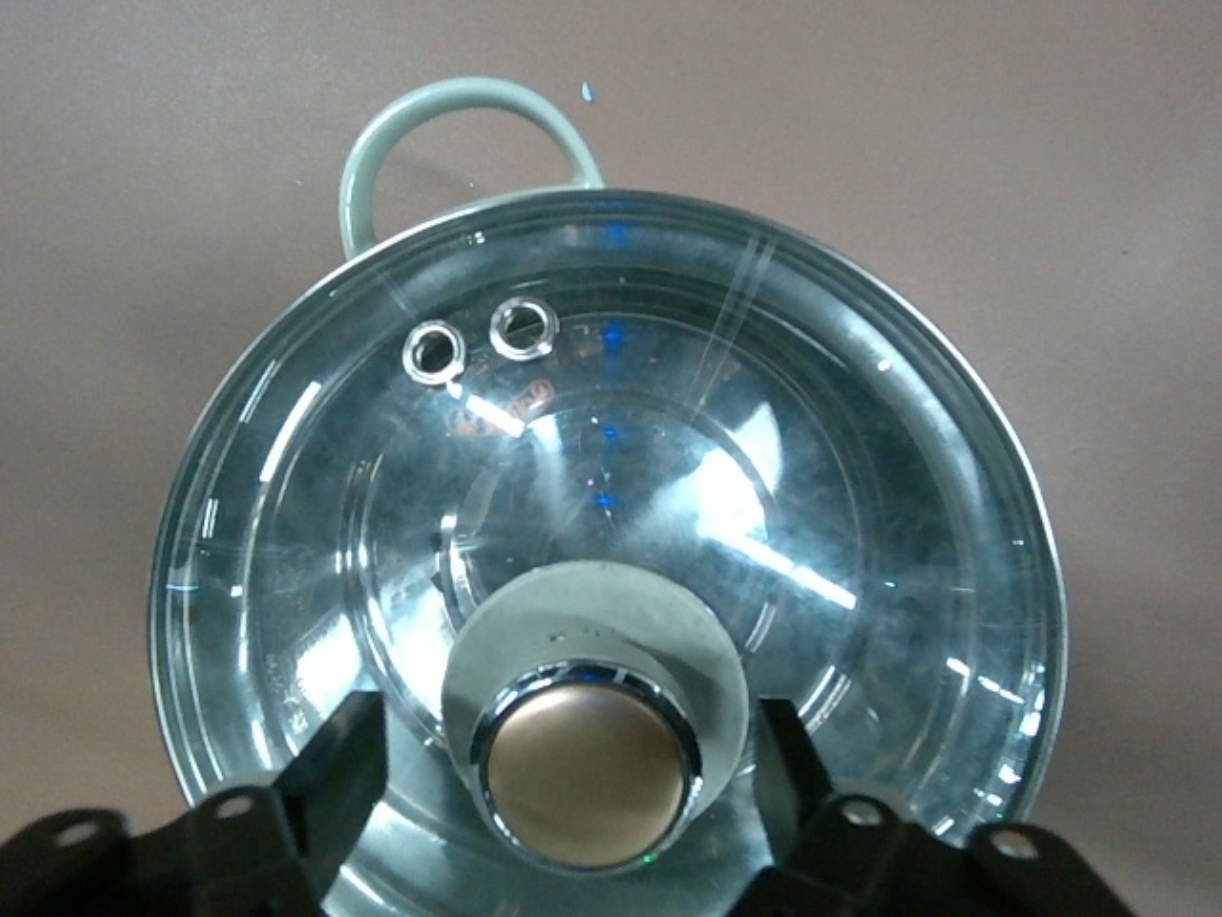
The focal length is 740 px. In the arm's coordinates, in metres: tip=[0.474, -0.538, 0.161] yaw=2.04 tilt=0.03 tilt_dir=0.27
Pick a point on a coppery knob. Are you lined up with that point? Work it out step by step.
Coppery knob: at (583, 765)
Going straight down, the gripper lands at: (570, 746)
Error right in the picture ≈ 0.004 m
Error up in the picture ≈ 0.012 m (measured parallel to the ground, though from here the point appears below the landing spot)
Picture right, in the arm's axes = (cos(yaw), sin(yaw)) = (cos(2.04), sin(2.04)) = (-0.452, 0.892)
Picture up, in the arm's axes = (-sin(yaw), cos(yaw)) = (-0.892, -0.452)
Move = error right · picture right + error up · picture up = 0.004 · (-0.452, 0.892) + 0.012 · (-0.892, -0.452) = (-0.013, -0.002) m
New position = tip + move = (0.474, -0.538) + (-0.013, -0.002) = (0.461, -0.540) m
Distance to move = √((-0.013)² + (-0.002)²) = 0.013 m
Lined up (within 0.02 m)? 0.013 < 0.02, so yes
